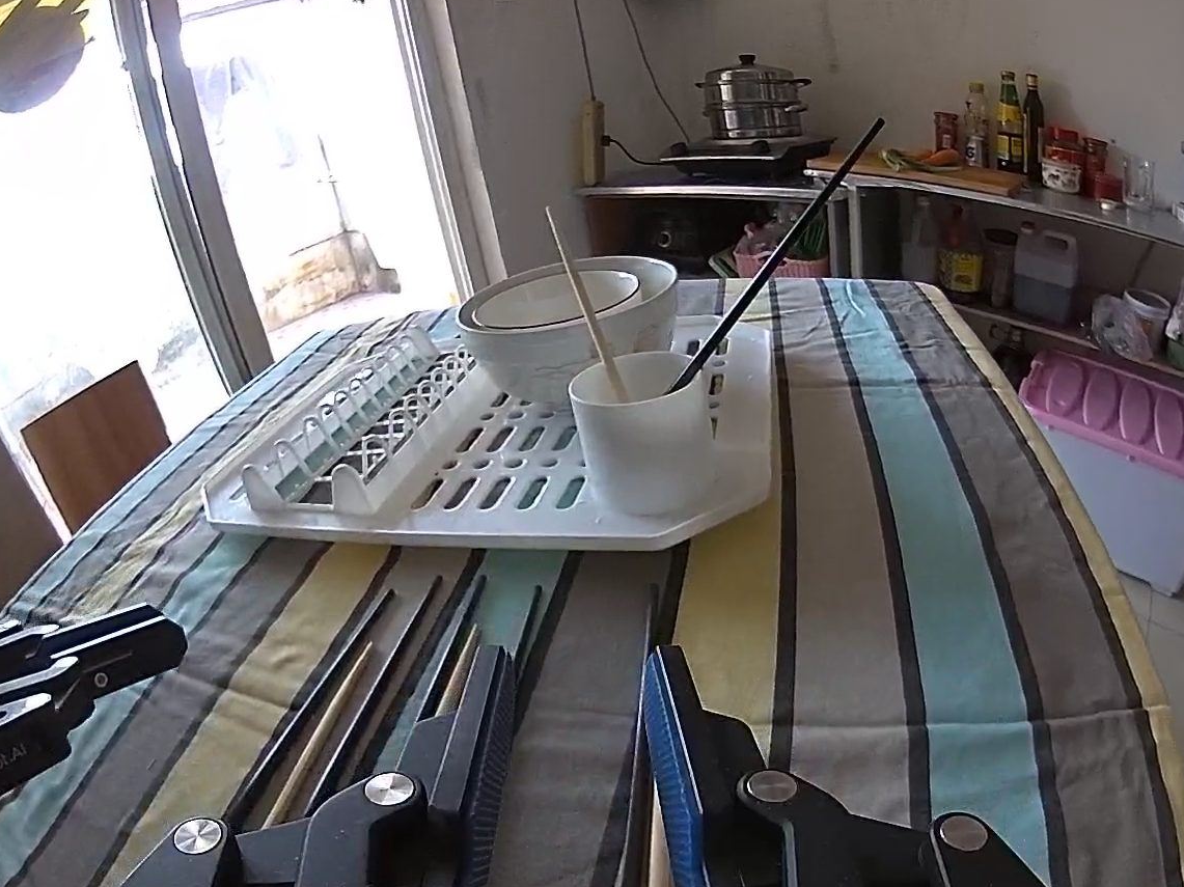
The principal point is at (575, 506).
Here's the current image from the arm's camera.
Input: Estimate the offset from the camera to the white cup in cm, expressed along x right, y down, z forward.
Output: (3.6, -2.6, 29.5)
